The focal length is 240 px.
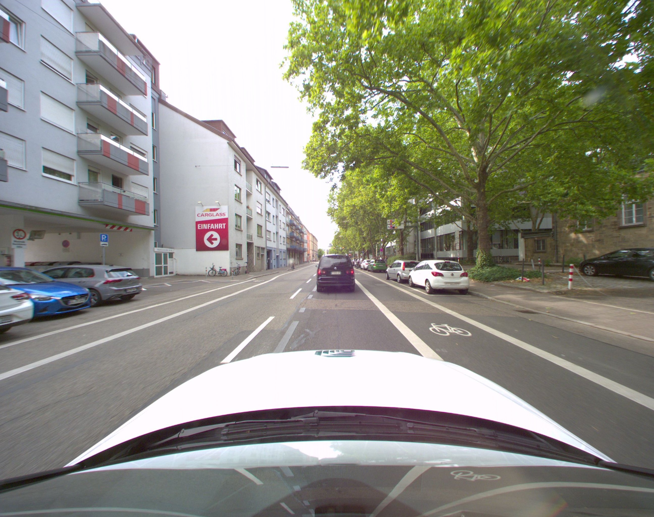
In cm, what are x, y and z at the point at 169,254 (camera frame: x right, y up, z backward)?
(-1456, 27, -2193)

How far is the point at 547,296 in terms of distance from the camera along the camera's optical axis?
8883 millimetres

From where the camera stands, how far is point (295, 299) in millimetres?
9065

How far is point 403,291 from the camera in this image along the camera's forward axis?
11.3 meters

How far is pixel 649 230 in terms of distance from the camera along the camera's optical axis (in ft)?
59.6

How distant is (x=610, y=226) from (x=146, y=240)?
38.2m

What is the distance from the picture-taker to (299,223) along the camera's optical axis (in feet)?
230

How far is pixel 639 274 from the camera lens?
36.3 feet

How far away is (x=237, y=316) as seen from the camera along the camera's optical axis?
6611 mm

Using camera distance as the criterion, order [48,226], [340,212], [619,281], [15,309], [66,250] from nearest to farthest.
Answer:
[15,309] < [619,281] < [48,226] < [66,250] < [340,212]

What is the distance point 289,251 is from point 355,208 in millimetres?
27045

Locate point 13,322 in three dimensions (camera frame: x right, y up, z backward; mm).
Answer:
(-6618, -1344, -5096)

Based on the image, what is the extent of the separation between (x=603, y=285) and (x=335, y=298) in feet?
36.0

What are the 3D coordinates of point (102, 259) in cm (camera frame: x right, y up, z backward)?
(-1804, -20, -1928)

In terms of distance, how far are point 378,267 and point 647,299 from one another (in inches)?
765

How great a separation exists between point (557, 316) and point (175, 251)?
25.7 m

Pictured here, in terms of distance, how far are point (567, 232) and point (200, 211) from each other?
35690 mm

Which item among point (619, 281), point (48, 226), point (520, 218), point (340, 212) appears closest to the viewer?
point (619, 281)

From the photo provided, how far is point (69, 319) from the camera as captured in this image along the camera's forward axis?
687cm

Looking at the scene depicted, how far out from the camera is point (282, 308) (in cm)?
751

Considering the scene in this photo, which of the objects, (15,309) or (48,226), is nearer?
(15,309)

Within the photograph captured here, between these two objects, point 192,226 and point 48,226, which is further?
point 192,226

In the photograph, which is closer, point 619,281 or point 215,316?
point 215,316
